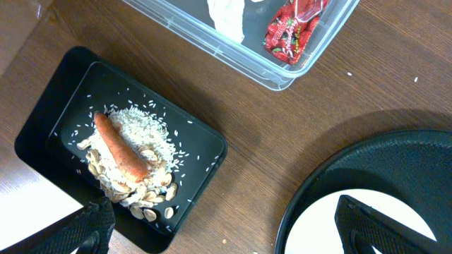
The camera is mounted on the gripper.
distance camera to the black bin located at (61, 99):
35.7 centimetres
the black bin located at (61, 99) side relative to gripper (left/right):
left
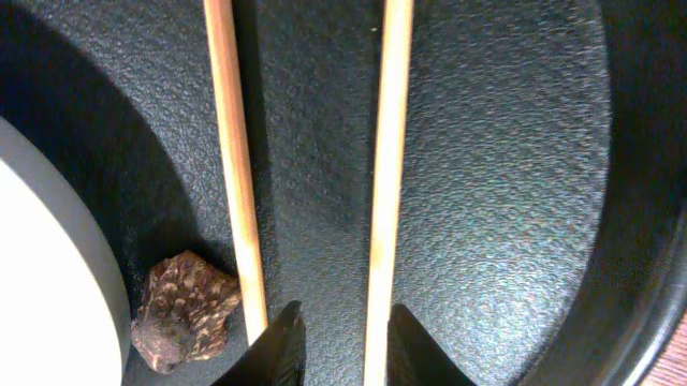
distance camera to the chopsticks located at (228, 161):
10.2 centimetres
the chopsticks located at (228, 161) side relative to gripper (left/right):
left
